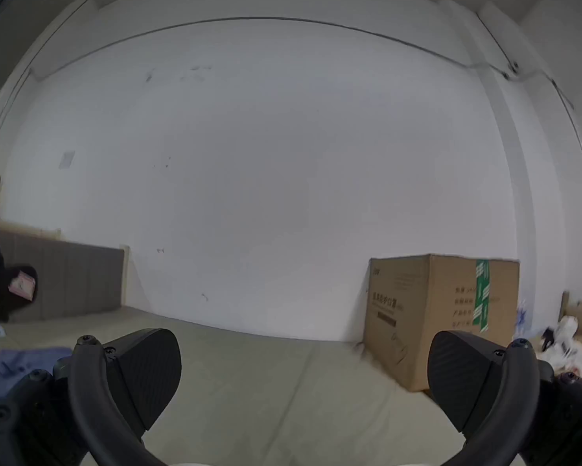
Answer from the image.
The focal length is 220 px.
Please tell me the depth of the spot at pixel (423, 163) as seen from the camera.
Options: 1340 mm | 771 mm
1340 mm
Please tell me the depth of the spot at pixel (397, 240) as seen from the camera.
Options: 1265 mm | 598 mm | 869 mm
1265 mm
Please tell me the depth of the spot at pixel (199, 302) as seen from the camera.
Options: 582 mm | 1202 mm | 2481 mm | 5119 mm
1202 mm
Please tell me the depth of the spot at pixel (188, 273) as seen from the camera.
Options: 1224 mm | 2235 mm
1224 mm
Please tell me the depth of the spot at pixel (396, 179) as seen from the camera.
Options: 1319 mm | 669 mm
1319 mm
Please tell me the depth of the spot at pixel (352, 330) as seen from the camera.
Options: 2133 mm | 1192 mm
1192 mm
